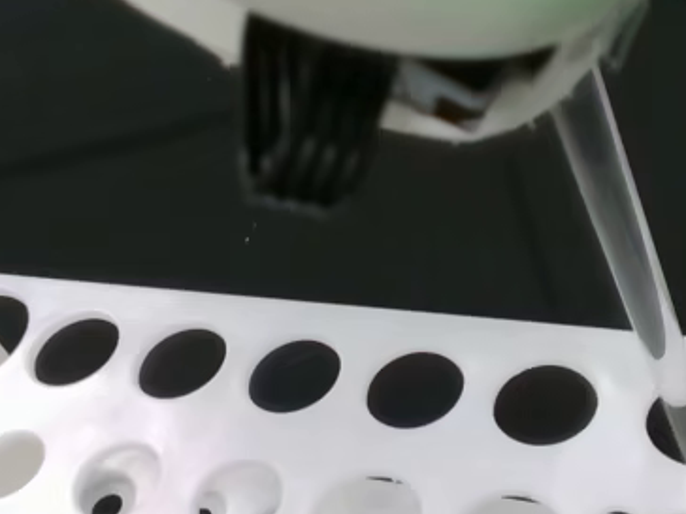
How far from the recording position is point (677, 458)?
0.24 metres

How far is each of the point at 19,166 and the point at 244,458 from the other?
0.892 ft

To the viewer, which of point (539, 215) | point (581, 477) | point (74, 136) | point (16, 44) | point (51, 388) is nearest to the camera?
point (581, 477)

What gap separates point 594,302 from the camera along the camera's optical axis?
1.184 ft

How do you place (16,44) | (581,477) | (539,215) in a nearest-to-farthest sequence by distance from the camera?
(581,477) < (539,215) < (16,44)

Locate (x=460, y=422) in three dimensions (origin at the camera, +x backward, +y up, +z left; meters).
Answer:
(-0.241, -0.035, -0.025)

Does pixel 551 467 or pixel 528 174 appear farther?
pixel 528 174

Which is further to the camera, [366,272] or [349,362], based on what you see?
[366,272]

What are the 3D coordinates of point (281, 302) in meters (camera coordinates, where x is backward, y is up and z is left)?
(-0.275, -0.011, 0.015)

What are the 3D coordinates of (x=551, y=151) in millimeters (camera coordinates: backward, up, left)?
(-413, 38, -75)

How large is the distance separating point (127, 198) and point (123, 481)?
0.20 meters

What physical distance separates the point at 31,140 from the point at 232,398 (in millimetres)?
270

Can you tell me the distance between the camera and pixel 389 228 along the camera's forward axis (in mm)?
406

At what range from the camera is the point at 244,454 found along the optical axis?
0.814 ft

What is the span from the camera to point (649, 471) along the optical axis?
22.3cm

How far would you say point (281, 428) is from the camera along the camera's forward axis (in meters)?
0.25

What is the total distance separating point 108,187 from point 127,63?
0.08m

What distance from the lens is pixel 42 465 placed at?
260 mm

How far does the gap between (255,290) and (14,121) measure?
0.17 meters

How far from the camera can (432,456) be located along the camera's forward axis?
237 mm

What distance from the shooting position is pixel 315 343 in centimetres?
27.0

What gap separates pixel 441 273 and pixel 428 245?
14 millimetres

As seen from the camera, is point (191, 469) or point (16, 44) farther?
point (16, 44)
